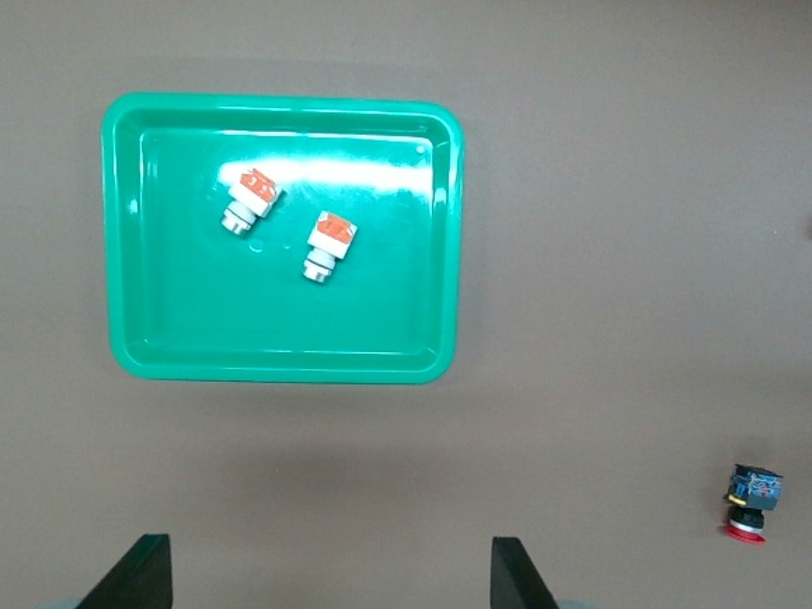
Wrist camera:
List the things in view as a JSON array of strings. ["green tray", "white and orange switch-like part", "white and orange switch-like part", "black and blue switch-like part with a red end", "two dark gripper fingers", "grey surface"]
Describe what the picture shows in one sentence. A green tray holding two small white and orange parts sits on a grey surface, with a black and blue part with a red end lying at the lower right and two dark gripper fingers at the bottom edge.
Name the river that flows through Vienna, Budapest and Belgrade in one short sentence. The Danube flows through all three cities.
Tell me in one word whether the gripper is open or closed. Open
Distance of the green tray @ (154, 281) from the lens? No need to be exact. 21 in
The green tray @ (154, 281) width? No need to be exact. 13 in
